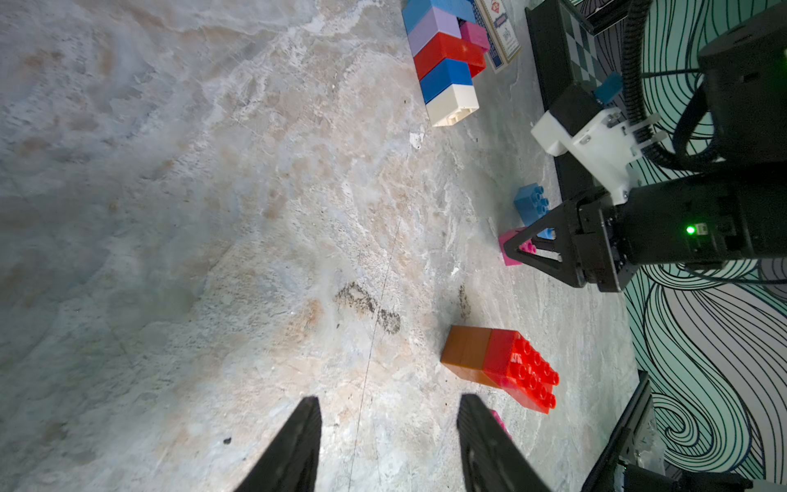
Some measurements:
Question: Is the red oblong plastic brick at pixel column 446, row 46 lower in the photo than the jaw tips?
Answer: No.

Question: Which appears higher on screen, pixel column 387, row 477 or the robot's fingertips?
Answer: In the image, the robot's fingertips appear higher than pixel column 387, row 477.

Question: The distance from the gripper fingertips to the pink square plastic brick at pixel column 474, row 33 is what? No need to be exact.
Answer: Distance is 0.31 m.

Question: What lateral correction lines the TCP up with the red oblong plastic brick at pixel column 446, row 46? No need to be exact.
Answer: It comes to 0.05 m to the right.

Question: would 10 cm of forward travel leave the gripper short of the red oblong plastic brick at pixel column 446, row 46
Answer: Yes.

